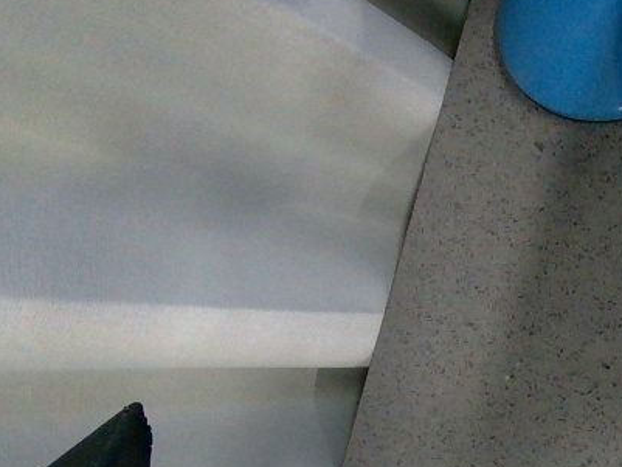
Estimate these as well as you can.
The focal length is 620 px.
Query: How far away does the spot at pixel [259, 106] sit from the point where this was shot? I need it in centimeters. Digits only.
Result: 34.3
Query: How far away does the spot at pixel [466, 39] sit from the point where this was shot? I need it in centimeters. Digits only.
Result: 39.7
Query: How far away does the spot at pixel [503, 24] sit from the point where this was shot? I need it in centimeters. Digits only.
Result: 36.2
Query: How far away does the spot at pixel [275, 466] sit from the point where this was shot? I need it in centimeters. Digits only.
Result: 38.4
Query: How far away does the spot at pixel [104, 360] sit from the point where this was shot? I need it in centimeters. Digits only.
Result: 28.0
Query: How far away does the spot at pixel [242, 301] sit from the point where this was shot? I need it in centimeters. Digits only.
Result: 31.8
